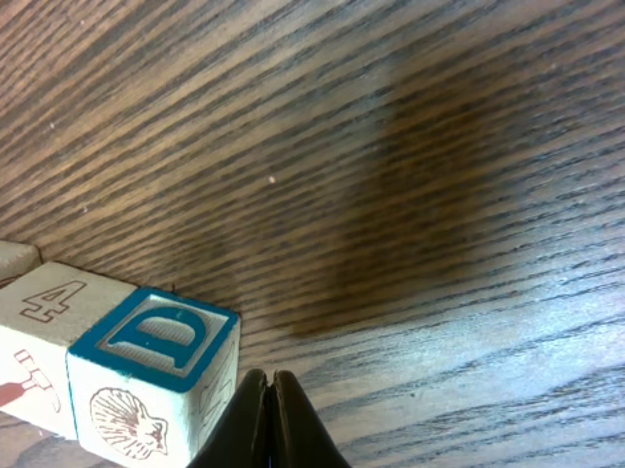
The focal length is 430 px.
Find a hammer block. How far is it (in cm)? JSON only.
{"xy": [25, 324], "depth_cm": 9.9}
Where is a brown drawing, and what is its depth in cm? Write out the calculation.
Location: (132, 431)
Edge pixels: (93, 397), (163, 454)
Size in the image = √((163 − 93)² + (454 − 397)²) = 90 px
Real size ≈ 2.0 cm
Depth = focal length × real size ÷ size in the image = 430 × 2.0 ÷ 90 = 9.6 cm
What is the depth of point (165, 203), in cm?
10.5
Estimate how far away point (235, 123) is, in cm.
9.2
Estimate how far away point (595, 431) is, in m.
0.09
